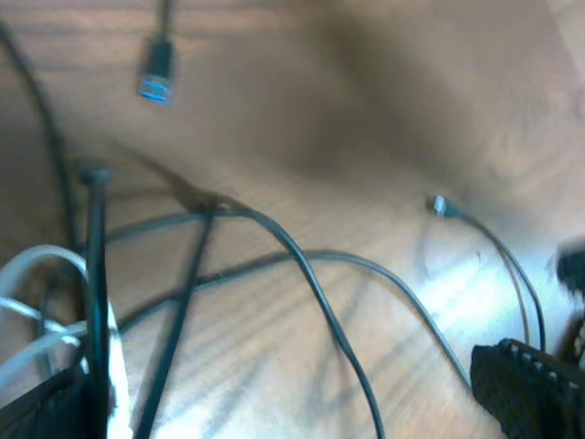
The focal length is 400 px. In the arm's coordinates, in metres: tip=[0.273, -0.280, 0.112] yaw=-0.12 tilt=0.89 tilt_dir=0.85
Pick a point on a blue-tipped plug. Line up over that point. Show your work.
Blue-tipped plug: pixel (155, 81)
Spot straight below the gripper: (130, 338)
Gap right in the picture ≈ 0.000 m
Gap up in the picture ≈ 0.142 m
Picture right, in the arm's axes = (cos(yaw), sin(yaw)) = (cos(-0.12), sin(-0.12)) = (0.993, -0.120)
Picture up, in the arm's axes = (-sin(yaw), cos(yaw)) = (0.120, 0.993)
Move = gap right * picture right + gap up * picture up = 0.000 * (0.993, -0.120) + 0.142 * (0.120, 0.993) = (0.017, 0.141) m
New position = tip + move = (0.273, -0.280) + (0.017, 0.141) = (0.290, -0.139) m
Length of the move = sqrt(0.017^2 + 0.141^2) = 0.142 m
Lined up to begin with (within 0.02 m)? 0.142 >= 0.02, so no
